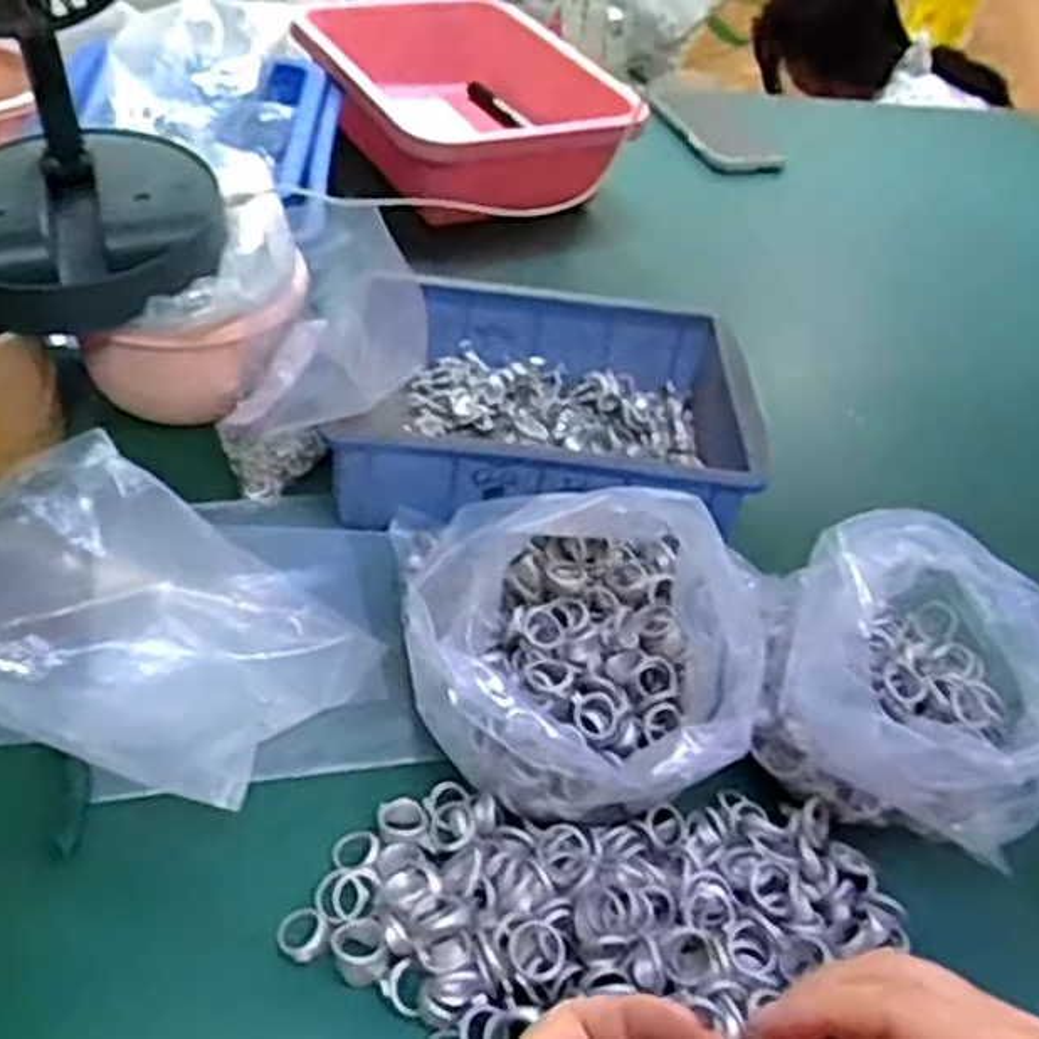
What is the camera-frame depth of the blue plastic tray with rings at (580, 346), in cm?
63.9
